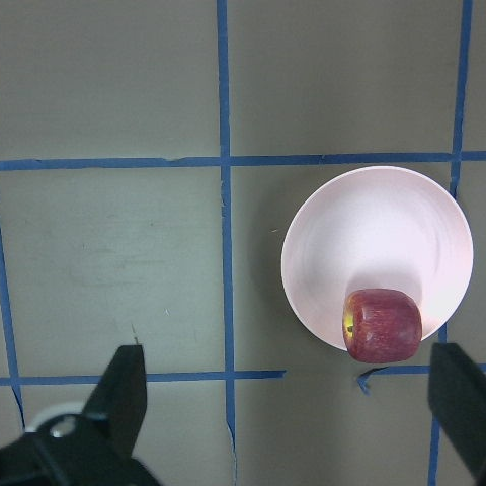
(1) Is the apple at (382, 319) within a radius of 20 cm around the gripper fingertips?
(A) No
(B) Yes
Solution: (A) No
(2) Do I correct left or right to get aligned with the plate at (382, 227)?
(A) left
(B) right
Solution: (B) right
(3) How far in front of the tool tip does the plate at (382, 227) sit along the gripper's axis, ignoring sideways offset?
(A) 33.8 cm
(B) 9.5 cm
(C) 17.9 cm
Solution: (A) 33.8 cm
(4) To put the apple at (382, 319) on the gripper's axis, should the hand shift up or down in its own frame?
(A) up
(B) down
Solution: (B) down
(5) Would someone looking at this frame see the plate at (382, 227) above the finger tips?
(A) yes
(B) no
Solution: (A) yes
